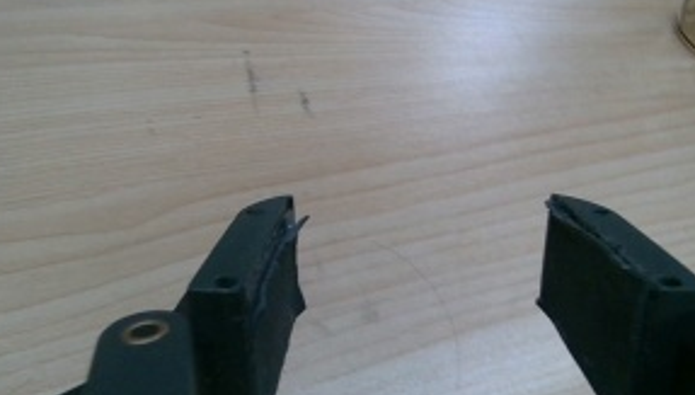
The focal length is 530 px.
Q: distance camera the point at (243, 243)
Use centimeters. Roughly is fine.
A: 8
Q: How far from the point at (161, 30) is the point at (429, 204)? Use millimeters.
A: 153
